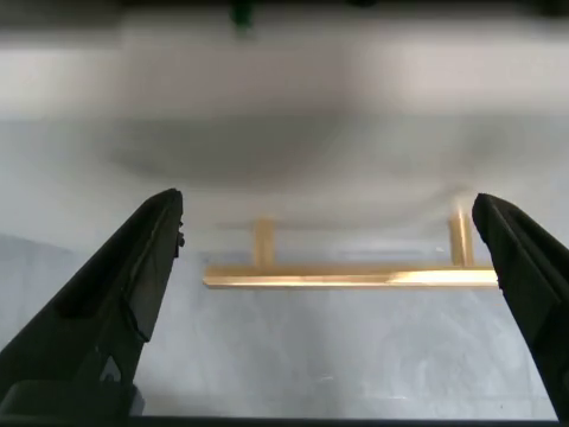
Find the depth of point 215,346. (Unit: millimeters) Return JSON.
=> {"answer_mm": 620}
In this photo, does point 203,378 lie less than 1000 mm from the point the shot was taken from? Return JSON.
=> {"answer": true}
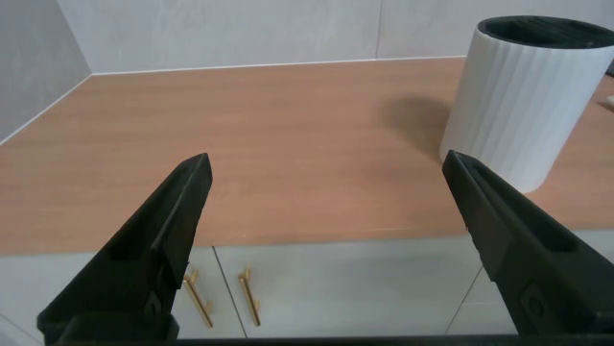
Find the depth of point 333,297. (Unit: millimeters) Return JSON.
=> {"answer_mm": 507}
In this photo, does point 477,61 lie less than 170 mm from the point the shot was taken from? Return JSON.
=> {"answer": false}
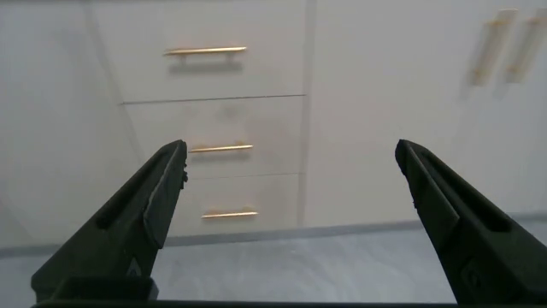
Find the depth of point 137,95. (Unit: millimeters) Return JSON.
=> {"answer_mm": 624}
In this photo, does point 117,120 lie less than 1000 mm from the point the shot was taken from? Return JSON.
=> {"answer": true}
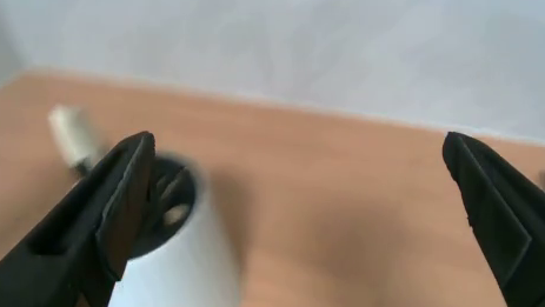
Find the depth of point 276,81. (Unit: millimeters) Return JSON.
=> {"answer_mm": 805}
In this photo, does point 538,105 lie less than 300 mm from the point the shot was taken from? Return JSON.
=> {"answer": false}
